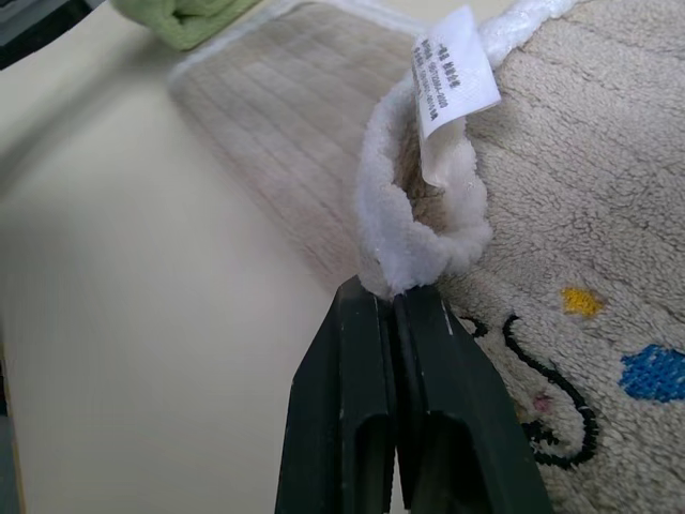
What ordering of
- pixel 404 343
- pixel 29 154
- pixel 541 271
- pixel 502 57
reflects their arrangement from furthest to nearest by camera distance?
1. pixel 29 154
2. pixel 502 57
3. pixel 541 271
4. pixel 404 343

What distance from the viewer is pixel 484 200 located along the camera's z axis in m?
0.099

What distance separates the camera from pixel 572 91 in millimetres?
110

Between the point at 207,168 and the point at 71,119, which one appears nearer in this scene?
the point at 207,168

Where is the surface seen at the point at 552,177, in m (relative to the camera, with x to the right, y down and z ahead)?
(0.052, -0.019, 0.102)

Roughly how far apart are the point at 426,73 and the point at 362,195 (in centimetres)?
3.9

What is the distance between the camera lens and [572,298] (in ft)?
0.284

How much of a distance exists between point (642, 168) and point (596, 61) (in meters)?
0.037

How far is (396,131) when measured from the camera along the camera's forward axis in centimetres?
10.2

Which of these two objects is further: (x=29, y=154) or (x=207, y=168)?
(x=29, y=154)

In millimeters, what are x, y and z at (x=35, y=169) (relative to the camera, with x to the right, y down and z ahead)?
(-201, -56, 274)

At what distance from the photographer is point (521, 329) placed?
85 mm

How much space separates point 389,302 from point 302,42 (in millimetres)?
185

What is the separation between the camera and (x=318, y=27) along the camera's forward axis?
0.220 metres

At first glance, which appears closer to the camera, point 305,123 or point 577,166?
point 577,166

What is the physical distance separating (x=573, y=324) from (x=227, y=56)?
228mm

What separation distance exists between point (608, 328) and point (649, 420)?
18 mm

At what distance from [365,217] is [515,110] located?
0.198 ft

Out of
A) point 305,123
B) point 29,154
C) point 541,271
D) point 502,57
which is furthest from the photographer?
point 29,154

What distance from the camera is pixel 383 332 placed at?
0.238 feet

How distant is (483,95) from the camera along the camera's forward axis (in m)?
0.091

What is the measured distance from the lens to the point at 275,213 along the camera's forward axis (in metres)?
0.159

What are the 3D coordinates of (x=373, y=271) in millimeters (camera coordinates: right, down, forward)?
(6, 3, 79)
